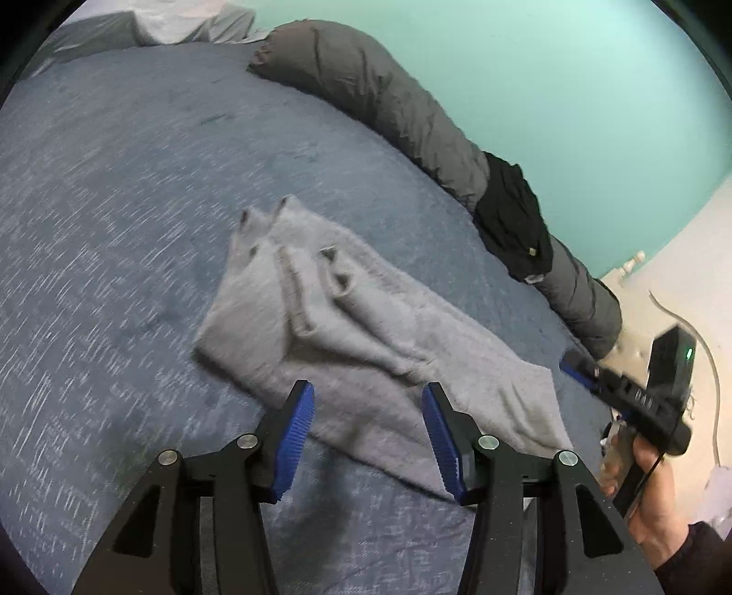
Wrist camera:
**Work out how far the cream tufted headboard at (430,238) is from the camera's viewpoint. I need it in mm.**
can't see any cream tufted headboard

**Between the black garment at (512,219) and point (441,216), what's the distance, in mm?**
339 millimeters

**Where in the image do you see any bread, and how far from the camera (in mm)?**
not in frame

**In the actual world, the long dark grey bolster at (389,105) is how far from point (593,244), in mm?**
1224 millimeters

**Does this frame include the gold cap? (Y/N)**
N

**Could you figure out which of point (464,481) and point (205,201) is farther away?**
point (205,201)

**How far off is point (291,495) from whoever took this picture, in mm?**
137 millimeters

